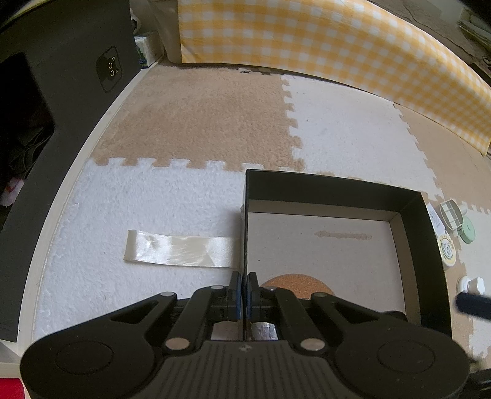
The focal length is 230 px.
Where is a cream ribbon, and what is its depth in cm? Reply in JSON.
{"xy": [181, 247], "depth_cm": 22.0}
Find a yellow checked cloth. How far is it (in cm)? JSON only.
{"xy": [322, 40], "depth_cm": 32.3}
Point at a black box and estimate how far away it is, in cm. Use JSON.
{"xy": [338, 190], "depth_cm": 21.0}
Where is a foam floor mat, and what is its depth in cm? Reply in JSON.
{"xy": [190, 117], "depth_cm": 32.1}
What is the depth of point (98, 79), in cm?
26.8
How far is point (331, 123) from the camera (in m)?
0.34
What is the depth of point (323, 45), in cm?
33.4
